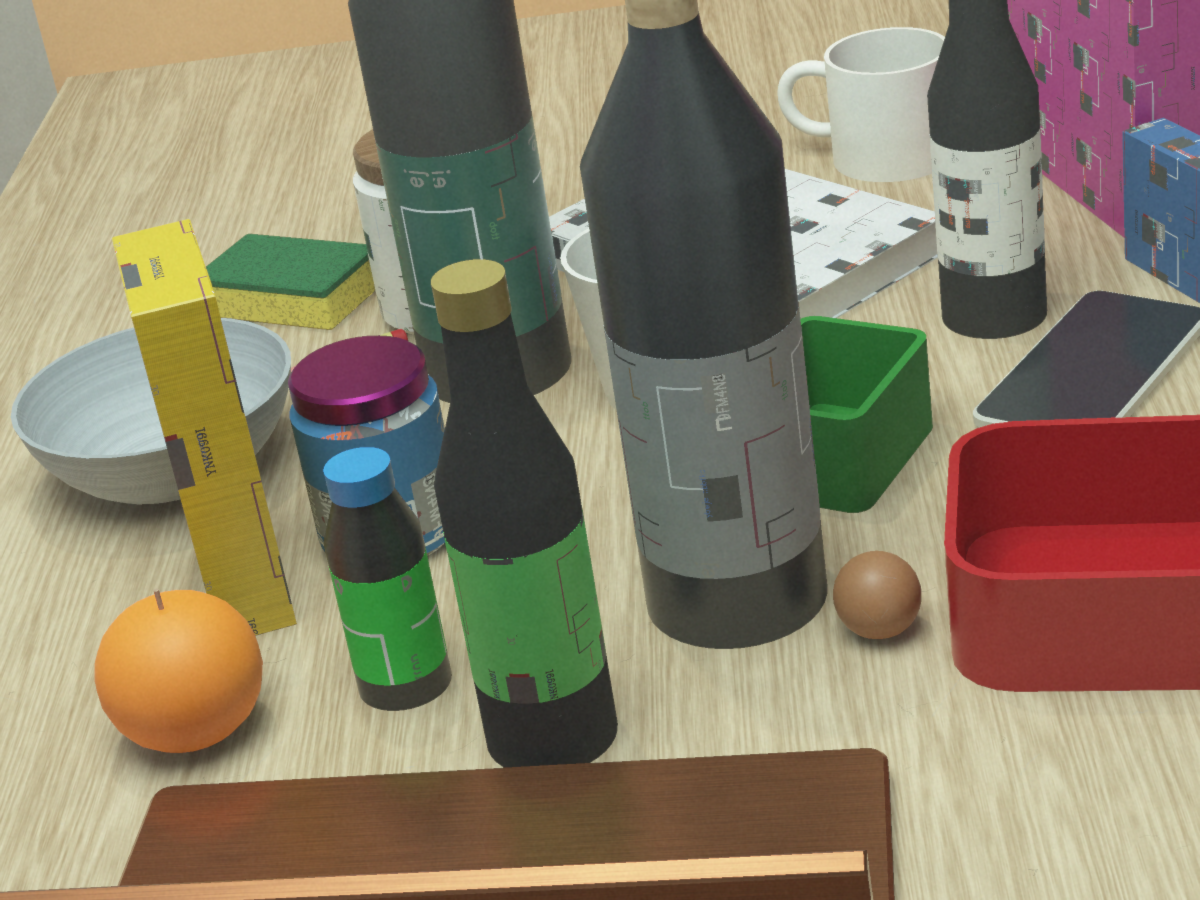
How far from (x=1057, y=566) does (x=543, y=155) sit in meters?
0.636

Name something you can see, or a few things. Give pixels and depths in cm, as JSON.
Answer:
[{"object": "box", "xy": [204, 421], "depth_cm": 105.3}, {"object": "bottle", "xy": [383, 584], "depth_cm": 101.1}]

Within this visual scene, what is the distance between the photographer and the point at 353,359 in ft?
3.726

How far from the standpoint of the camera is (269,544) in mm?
1093

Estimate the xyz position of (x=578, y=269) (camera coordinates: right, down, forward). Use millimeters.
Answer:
(-12, -100, 1252)

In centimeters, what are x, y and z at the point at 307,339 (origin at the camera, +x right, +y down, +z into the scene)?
(-18.0, -6.8, 139.0)

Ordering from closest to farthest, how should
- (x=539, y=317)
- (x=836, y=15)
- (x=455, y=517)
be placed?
(x=455, y=517), (x=539, y=317), (x=836, y=15)

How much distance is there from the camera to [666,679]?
103.9 cm

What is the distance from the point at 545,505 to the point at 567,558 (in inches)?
1.20

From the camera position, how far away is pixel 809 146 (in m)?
1.538

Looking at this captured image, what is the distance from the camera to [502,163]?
1.219 meters

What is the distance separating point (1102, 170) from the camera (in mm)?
1360

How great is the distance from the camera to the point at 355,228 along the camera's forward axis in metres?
1.524

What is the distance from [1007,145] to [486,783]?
1.557ft

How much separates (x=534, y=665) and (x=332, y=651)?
17.0 cm

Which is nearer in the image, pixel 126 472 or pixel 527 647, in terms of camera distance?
pixel 527 647

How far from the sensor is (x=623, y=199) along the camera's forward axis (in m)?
0.944

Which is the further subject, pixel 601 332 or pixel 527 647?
pixel 601 332
